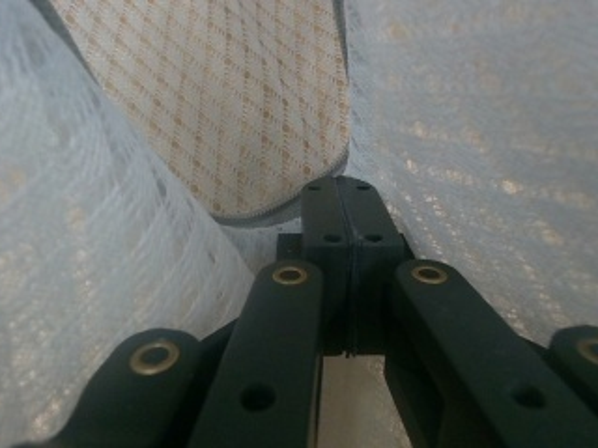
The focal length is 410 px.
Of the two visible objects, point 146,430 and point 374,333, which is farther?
point 374,333

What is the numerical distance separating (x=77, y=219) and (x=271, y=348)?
0.274 feet

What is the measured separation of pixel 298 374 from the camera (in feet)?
0.160

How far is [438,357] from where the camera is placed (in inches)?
2.16

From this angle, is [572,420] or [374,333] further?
[374,333]

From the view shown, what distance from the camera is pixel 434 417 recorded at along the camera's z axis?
6.1cm

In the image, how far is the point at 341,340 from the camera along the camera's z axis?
79 mm

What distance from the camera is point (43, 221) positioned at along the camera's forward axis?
0.109 metres

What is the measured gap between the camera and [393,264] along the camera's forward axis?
7.6 cm

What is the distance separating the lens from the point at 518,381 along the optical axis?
0.048 m

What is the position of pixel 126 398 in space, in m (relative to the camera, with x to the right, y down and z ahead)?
(-0.020, 0.021, 0.048)

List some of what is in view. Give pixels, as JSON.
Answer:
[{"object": "mesh", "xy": [520, 140]}]

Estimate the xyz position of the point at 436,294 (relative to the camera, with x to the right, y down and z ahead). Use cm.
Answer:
(2.2, 1.1, 6.4)

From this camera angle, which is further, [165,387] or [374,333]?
[374,333]

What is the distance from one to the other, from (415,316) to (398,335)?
1.3 cm

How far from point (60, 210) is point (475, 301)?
4.14 inches

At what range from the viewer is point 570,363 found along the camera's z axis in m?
0.052
